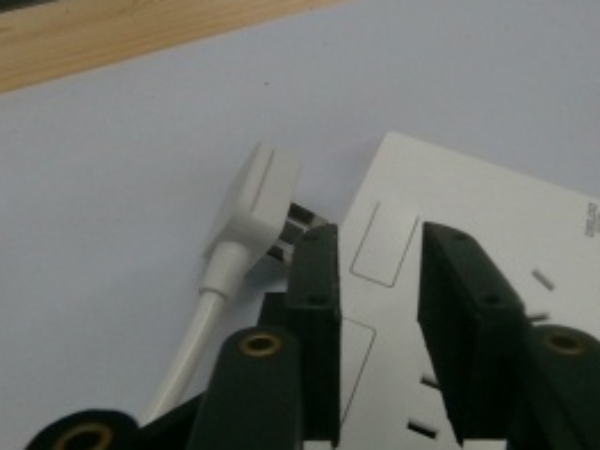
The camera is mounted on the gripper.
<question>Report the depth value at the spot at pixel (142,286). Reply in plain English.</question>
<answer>Approximately 6.8 inches.</answer>
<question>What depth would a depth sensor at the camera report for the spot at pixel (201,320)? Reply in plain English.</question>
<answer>5.6 inches or so.</answer>
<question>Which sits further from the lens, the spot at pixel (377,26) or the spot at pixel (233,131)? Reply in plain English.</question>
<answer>The spot at pixel (377,26) is further away.</answer>
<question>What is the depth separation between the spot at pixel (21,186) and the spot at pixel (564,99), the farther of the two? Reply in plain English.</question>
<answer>by 1.4 inches</answer>
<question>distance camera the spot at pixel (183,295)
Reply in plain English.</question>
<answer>It's roughly 6.8 inches from the lens.</answer>
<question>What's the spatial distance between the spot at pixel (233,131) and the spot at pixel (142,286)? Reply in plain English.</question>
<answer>Approximately 3.1 inches.</answer>
